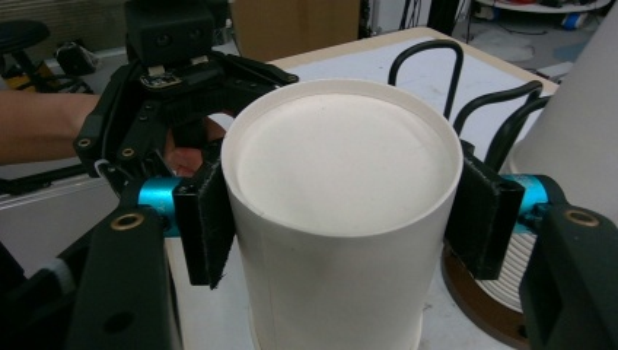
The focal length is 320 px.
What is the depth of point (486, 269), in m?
0.083
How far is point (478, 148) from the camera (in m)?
0.350
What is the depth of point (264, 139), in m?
0.094
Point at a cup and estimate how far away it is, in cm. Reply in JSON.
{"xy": [341, 152], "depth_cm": 8.9}
